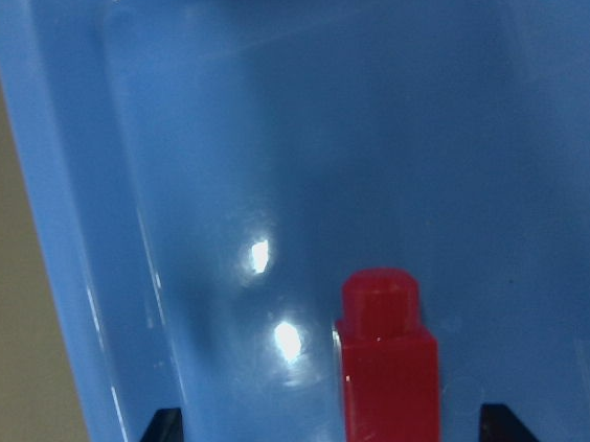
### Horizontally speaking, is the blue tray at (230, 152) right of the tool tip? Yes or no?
No.

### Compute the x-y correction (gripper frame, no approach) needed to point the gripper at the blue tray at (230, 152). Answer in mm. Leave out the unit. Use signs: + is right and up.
[-35, 89]

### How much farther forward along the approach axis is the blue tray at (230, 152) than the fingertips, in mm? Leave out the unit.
29

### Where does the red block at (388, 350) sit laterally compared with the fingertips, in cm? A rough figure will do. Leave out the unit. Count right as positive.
2

